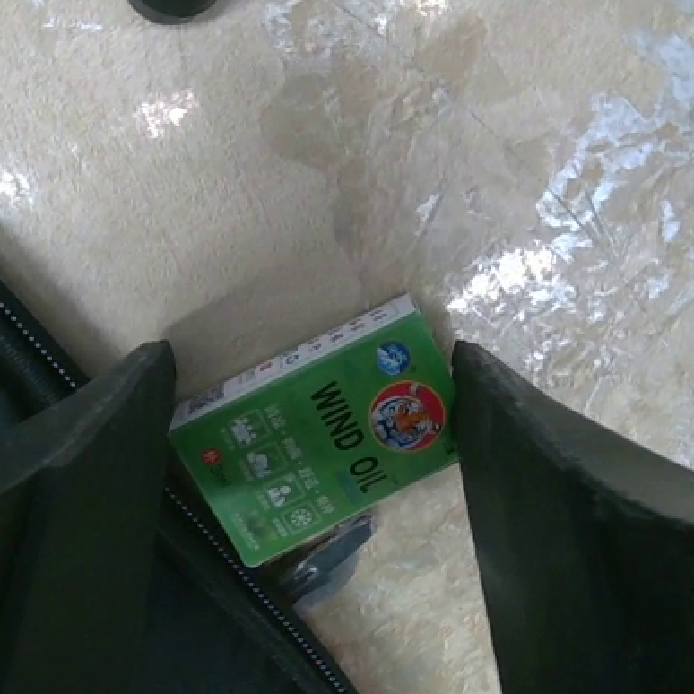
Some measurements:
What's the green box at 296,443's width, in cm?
3.5 cm.
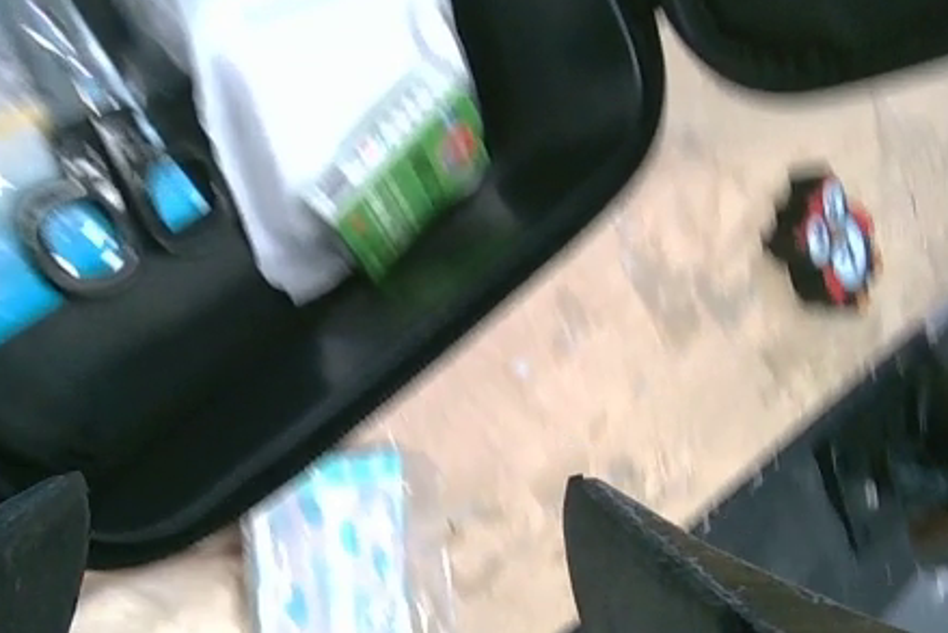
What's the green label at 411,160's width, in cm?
3.8 cm.
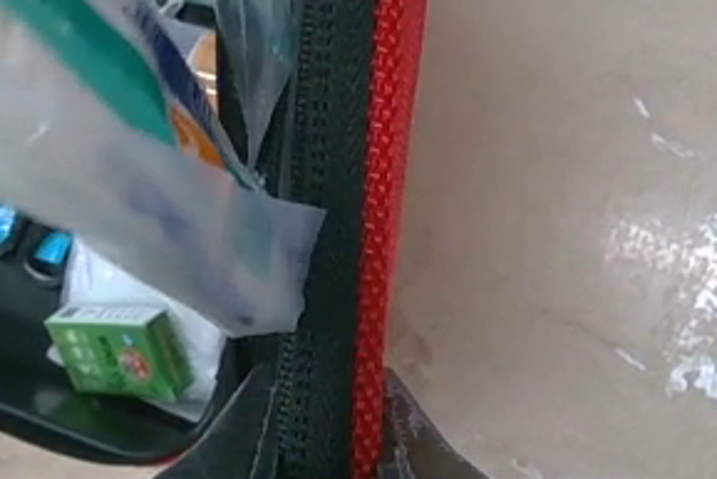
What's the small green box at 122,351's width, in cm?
3.5 cm.
